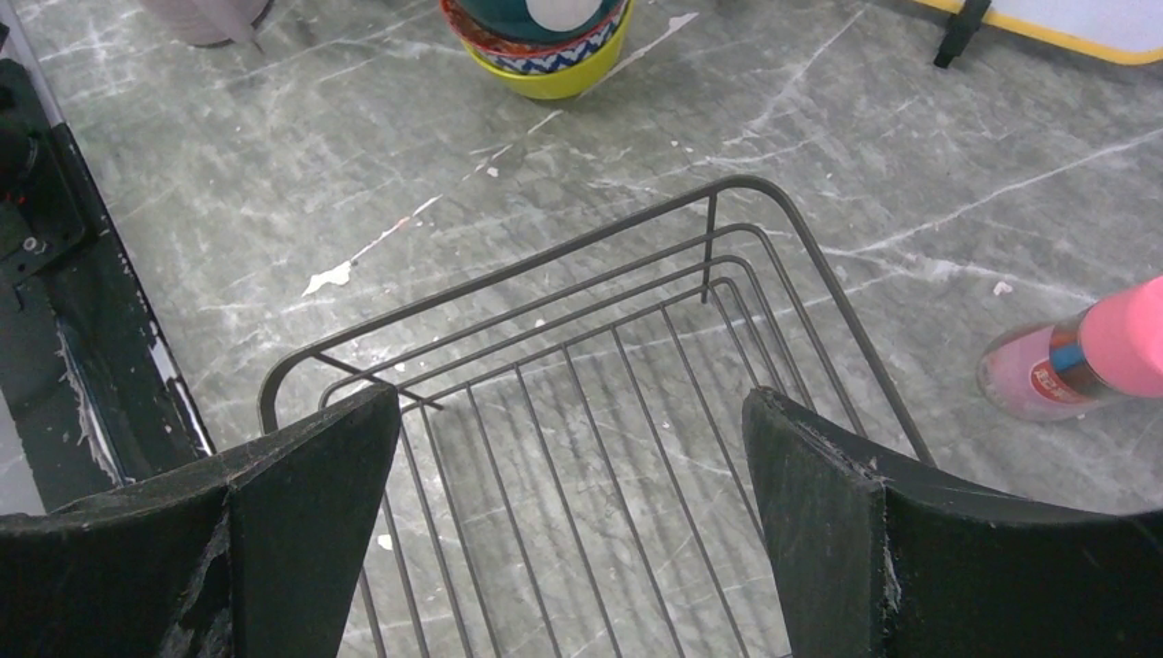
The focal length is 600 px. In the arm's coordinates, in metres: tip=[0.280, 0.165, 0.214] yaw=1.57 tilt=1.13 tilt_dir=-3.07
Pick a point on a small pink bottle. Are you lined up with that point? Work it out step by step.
Small pink bottle: at (1063, 366)
Going straight down, the gripper lands at: (639, 445)
Error right in the picture: about 0.188 m
Error up in the picture: about 0.027 m
Picture right, in the arm's axes = (cos(yaw), sin(yaw)) = (cos(1.57), sin(1.57)) = (0.001, 1.000)
Picture up, in the arm's axes = (-sin(yaw), cos(yaw)) = (-1.000, 0.001)
Move = error right * picture right + error up * picture up = 0.188 * (0.001, 1.000) + 0.027 * (-1.000, 0.001) = (-0.027, 0.188) m
Goal = tip + move = (0.280, 0.165) + (-0.027, 0.188) = (0.253, 0.353) m
Length of the move = sqrt((-0.027)^2 + 0.188^2) = 0.190 m
Lined up (within 0.02 m)? 0.190 >= 0.02, so no
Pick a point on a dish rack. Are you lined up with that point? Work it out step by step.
Dish rack: at (567, 544)
Going straight down, the gripper lands at: (639, 445)
Error right in the picture: about -0.042 m
Error up in the picture: about -0.056 m
Picture right, in the arm's axes = (cos(yaw), sin(yaw)) = (cos(1.57), sin(1.57)) = (0.001, 1.000)
Picture up, in the arm's axes = (-sin(yaw), cos(yaw)) = (-1.000, 0.001)
Move = error right * picture right + error up * picture up = -0.042 * (0.001, 1.000) + (-0.056) * (-1.000, 0.001) = (0.056, -0.042) m
Goal = tip + move = (0.280, 0.165) + (0.056, -0.042) = (0.336, 0.123) m
Length of the move = sqrt(0.056^2 + (-0.042)^2) = 0.070 m
Lined up (within 0.02 m)? 0.070 >= 0.02, so no
